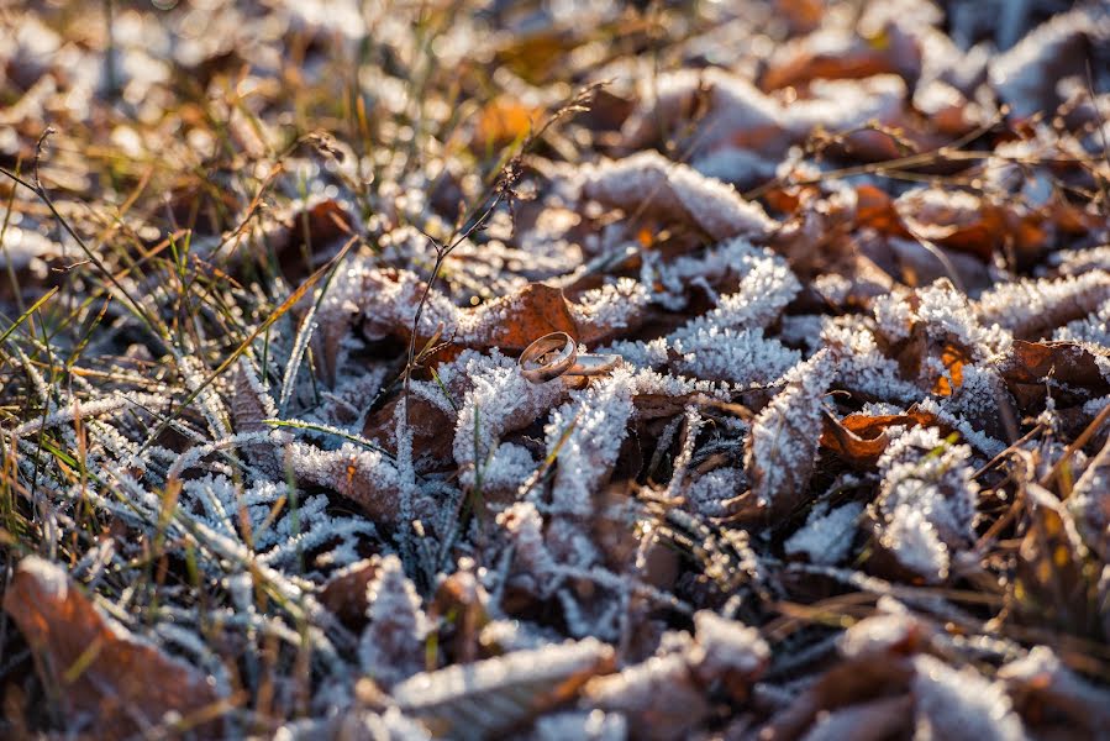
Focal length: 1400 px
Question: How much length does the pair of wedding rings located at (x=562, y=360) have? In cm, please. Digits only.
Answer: 3.7

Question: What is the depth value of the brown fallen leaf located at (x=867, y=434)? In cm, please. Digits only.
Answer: 50.6

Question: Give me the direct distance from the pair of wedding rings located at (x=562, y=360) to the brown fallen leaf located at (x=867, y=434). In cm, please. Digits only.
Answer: 11.3

